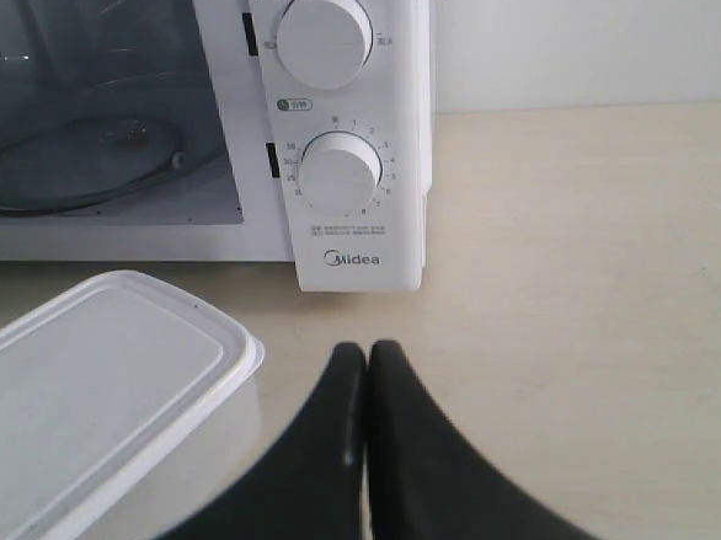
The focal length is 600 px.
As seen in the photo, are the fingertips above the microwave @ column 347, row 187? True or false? False.
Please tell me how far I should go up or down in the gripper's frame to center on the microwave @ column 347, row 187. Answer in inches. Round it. down: 1
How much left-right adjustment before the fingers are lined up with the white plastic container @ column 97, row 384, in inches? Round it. left: 5
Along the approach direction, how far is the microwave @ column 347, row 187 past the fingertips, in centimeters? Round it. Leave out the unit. 22
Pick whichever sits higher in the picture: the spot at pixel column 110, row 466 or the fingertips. The fingertips.
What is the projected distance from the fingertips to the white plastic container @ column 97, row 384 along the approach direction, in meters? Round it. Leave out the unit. 0.14
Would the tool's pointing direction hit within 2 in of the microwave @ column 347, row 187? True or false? True.
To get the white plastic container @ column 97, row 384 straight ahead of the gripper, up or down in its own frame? down
